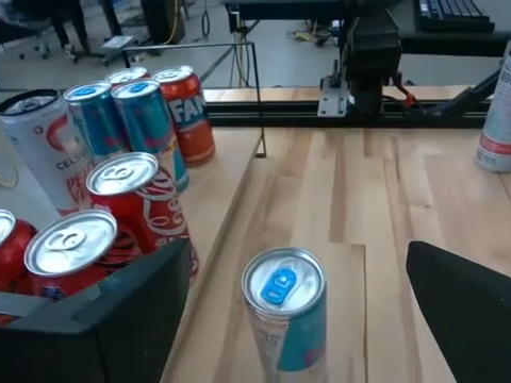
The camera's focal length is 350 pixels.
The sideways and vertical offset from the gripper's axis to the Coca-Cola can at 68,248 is 13.0 cm left and 4.4 cm down.
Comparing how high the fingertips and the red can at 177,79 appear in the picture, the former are lower.
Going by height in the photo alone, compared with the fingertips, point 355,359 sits lower.
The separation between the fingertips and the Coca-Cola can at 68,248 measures 16.1 cm.
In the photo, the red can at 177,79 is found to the left of the gripper.
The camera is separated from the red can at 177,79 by 41.4 cm.
